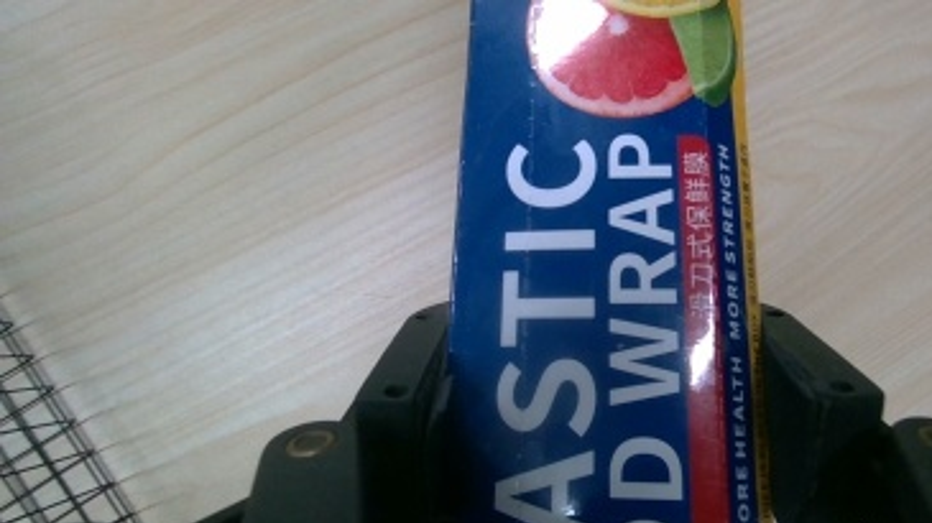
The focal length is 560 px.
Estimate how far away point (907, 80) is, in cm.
24.7
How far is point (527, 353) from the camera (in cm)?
8.5
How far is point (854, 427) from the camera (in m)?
0.07
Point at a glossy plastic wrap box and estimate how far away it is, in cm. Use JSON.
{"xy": [606, 452], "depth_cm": 8.0}
